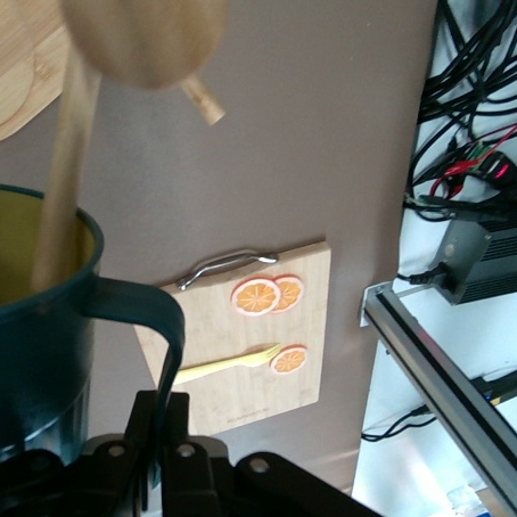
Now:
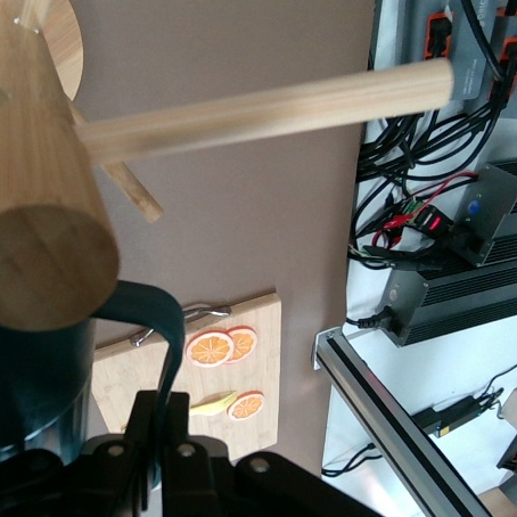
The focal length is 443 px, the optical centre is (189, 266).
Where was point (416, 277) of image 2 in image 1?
[477, 229]
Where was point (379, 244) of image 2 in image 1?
[438, 194]
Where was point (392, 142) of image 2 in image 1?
[462, 73]
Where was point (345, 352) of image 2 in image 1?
[395, 308]
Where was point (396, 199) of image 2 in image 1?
[460, 144]
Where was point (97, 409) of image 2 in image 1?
[141, 354]
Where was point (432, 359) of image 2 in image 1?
[486, 324]
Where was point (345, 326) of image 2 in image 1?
[396, 282]
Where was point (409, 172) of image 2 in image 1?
[478, 108]
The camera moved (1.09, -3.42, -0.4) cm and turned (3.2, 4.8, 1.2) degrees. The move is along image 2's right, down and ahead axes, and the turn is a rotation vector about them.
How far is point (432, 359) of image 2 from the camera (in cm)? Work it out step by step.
In image 1: (486, 324)
Lens distortion: small
With the camera's turn undone = (486, 324) rotated by (-3.2, -4.8, -1.2) degrees = (438, 340)
Shift in y = 340 − 359 = -19 px
Pixels from centre = 340 − 266 = 74 px
Depth = (focal length × move down − pixels from centre × move ahead) ÷ shift = (443 × (-3.42) − 74 × (-0.4)) ÷ (-19) = (-1515.06 − (-29.6)) ÷ (-19) = -1485.46 ÷ (-19) = 78.2 cm
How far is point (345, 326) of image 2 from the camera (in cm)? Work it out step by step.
In image 1: (396, 282)
Lens distortion: small
With the camera's turn undone = (396, 282) rotated by (-3.2, -4.8, -1.2) degrees = (353, 302)
Shift in y = 302 − 326 = -24 px
Pixels from centre = 302 − 266 = 36 px
Depth = (focal length × move down − pixels from centre × move ahead) ÷ shift = (443 × (-3.42) − 36 × (-0.4)) ÷ (-24) = (-1515.06 − (-14.4)) ÷ (-24) = -1500.66 ÷ (-24) = 62.5 cm
